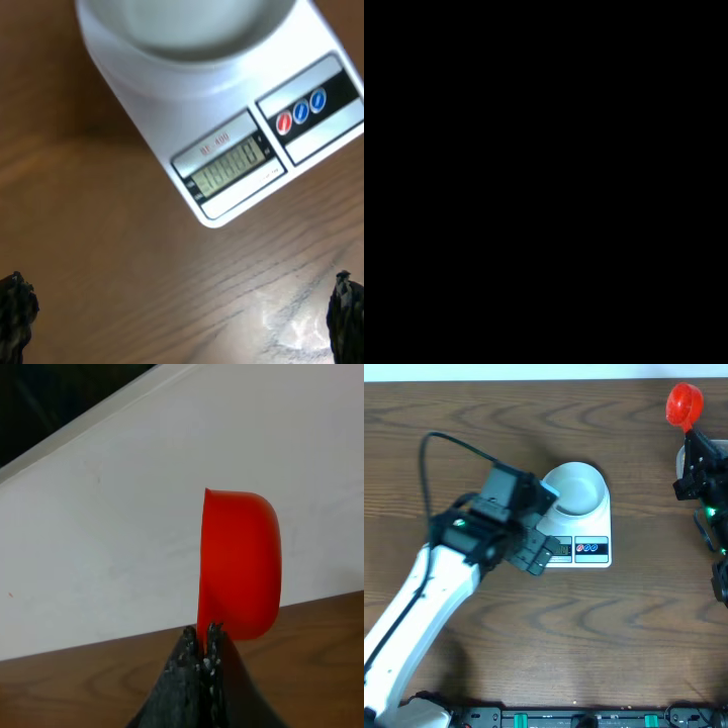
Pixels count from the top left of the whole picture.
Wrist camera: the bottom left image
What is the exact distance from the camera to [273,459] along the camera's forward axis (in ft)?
1.28

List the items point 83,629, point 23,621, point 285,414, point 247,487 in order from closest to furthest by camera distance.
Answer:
point 285,414
point 247,487
point 83,629
point 23,621

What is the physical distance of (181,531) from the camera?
48.4 cm

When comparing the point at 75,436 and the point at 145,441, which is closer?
the point at 145,441

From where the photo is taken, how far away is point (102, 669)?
60.9 cm

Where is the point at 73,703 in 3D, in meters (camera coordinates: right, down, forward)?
(-0.186, 0.271, 0.571)

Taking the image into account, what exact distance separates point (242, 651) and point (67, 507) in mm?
347

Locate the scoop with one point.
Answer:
(240, 561)

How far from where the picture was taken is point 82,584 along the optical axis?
613mm

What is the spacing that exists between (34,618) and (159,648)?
31.7cm

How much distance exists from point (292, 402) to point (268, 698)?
1.120 feet

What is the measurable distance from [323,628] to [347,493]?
0.584ft

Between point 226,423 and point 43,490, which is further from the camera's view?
point 43,490

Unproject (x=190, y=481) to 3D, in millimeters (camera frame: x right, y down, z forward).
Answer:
(12, -86, 439)

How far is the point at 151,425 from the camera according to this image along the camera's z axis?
414 mm

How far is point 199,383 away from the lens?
14.63 inches

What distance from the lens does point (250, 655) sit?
454mm

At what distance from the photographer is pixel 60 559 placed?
1.958 feet
